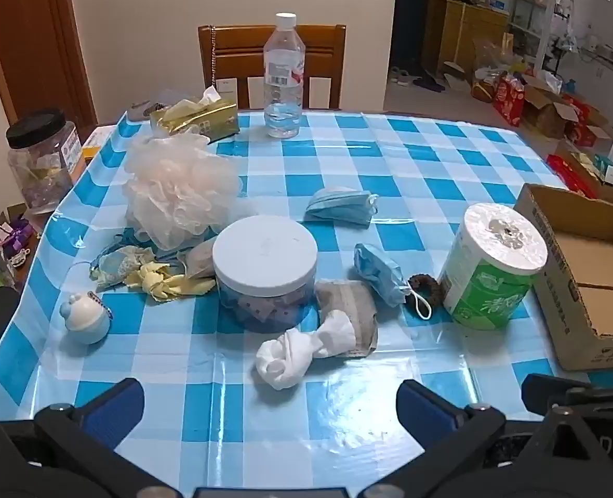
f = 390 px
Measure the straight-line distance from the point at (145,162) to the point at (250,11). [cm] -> 185.9 cm
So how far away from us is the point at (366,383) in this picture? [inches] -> 13.5 in
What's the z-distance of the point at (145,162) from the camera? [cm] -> 41.3 cm
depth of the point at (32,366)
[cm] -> 29.0 cm
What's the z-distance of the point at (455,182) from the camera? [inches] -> 24.2 in
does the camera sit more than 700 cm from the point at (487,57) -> No
